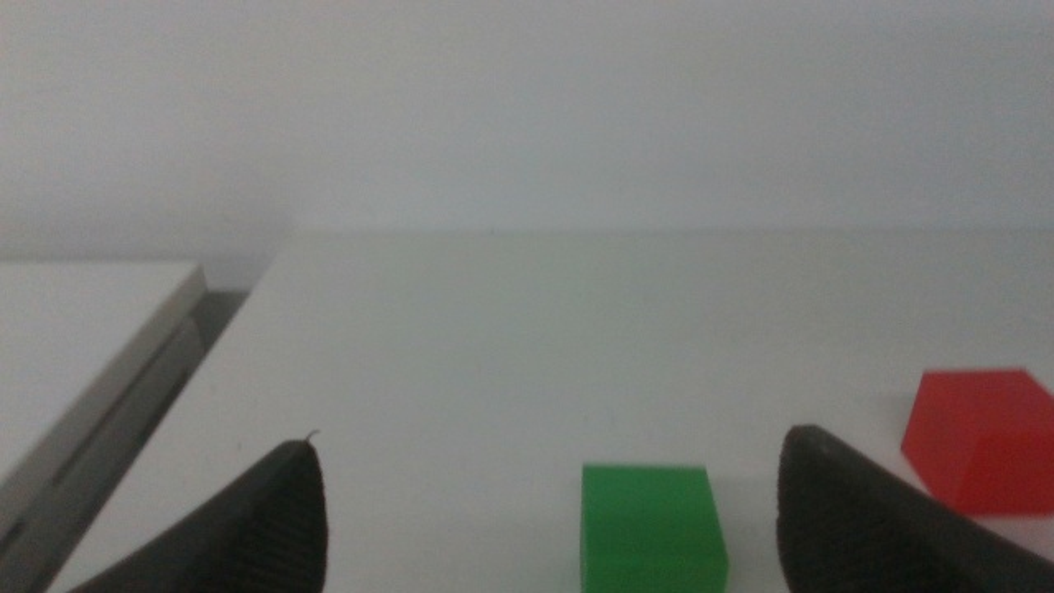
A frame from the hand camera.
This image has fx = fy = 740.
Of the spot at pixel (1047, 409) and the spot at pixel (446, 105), the spot at pixel (1047, 409) is lower.
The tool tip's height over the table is 18.0cm.
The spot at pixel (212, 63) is 14.4cm above the table.
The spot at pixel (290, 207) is 2.3cm above the table.
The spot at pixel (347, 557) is 0.0cm above the table.
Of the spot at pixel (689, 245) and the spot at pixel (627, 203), the spot at pixel (627, 203) is higher.
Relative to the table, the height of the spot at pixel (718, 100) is 11.4cm.
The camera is 26.4cm above the table.
